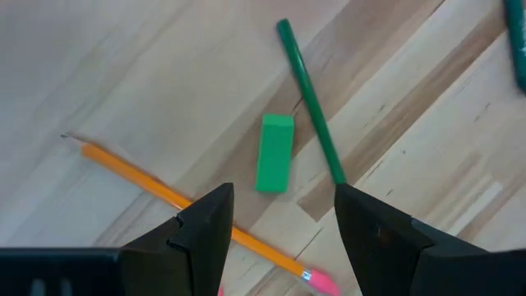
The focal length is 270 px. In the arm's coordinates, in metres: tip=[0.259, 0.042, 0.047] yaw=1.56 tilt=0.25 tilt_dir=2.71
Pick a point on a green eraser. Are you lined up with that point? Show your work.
Green eraser: at (275, 154)
Spot straight below the gripper: (271, 169)
Offset right in the image ≈ 0.003 m
Offset up in the image ≈ 0.009 m
Image right, in the arm's axes = (cos(yaw), sin(yaw)) = (cos(1.56), sin(1.56)) = (0.011, 1.000)
Image up, in the arm's axes = (-sin(yaw), cos(yaw)) = (-1.000, 0.011)
Move = offset right × image right + offset up × image up = 0.003 × (0.011, 1.000) + 0.009 × (-1.000, 0.011) = (-0.009, 0.003) m
Target = tip + move = (0.259, 0.042) + (-0.009, 0.003) = (0.250, 0.045) m
Length of the move = √((-0.009)² + 0.003²) = 0.009 m
Lined up (within 0.02 m)? 0.009 < 0.02, so yes
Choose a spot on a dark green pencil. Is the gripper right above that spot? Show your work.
Dark green pencil: at (311, 102)
Spot straight below the gripper: (271, 169)
Offset right in the image ≈ 0.026 m
Offset up in the image ≈ 0.041 m
Image right, in the arm's axes = (cos(yaw), sin(yaw)) = (cos(1.56), sin(1.56)) = (0.011, 1.000)
Image up, in the arm's axes = (-sin(yaw), cos(yaw)) = (-1.000, 0.011)
Move = offset right × image right + offset up × image up = 0.026 × (0.011, 1.000) + 0.041 × (-1.000, 0.011) = (-0.041, 0.026) m
Target = tip + move = (0.259, 0.042) + (-0.041, 0.026) = (0.218, 0.068) m
Length of the move = √((-0.041)² + 0.026²) = 0.049 m
Lined up (within 0.02 m)? 0.049 ≥ 0.02, so no
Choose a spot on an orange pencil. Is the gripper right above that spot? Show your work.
Orange pencil: at (165, 189)
Spot straight below the gripper: (271, 169)
Offset right in the image ≈ -0.067 m
Offset up in the image ≈ -0.013 m
Image right, in the arm's axes = (cos(yaw), sin(yaw)) = (cos(1.56), sin(1.56)) = (0.011, 1.000)
Image up, in the arm's axes = (-sin(yaw), cos(yaw)) = (-1.000, 0.011)
Move = offset right × image right + offset up × image up = -0.067 × (0.011, 1.000) + (-0.013) × (-1.000, 0.011) = (0.012, -0.067) m
Target = tip + move = (0.259, 0.042) + (0.012, -0.067) = (0.271, -0.025) m
Length of the move = √(0.012² + (-0.067)²) = 0.068 m
Lined up (within 0.02 m)? 0.068 ≥ 0.02, so no
